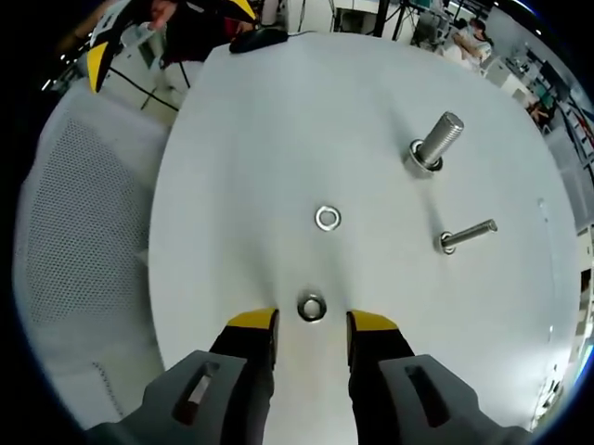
Query: Estimate the camera's range to the small washer at pixel (325, 209). Give it in inches. Round it.
Result: 6 inches.
Query: Could a parallel gripper set to 0.3 inches close around the small washer at pixel (325, 209)?
Result: No.
